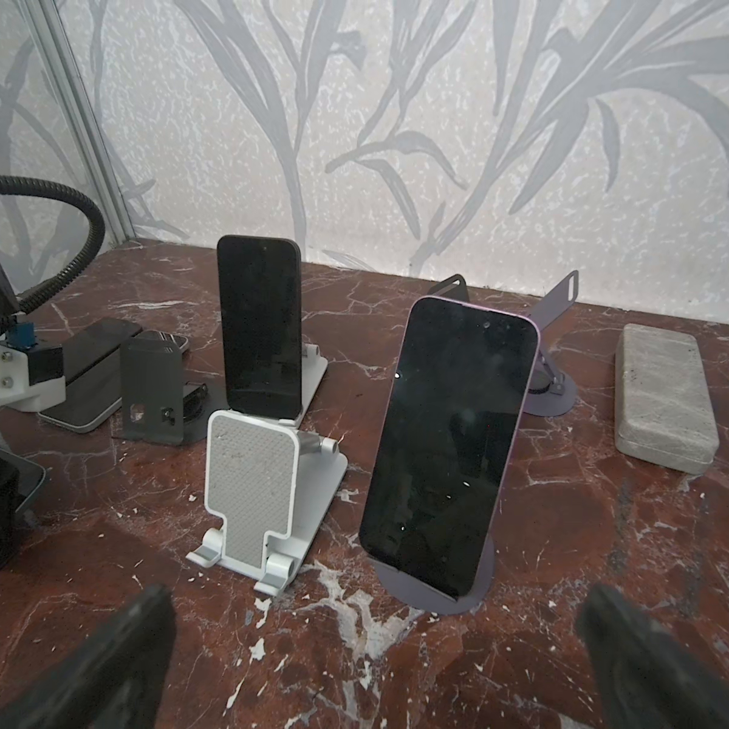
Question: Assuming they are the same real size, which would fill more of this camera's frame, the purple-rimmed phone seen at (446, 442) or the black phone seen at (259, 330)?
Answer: the purple-rimmed phone

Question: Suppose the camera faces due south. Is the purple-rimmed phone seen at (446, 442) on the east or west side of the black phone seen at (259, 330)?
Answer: west

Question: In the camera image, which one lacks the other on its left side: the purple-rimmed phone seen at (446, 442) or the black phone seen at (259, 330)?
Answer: the black phone

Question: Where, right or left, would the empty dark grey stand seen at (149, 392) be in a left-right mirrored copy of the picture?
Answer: right

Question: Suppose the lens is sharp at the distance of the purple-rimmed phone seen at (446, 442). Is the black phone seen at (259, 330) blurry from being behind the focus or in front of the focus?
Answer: behind the focus

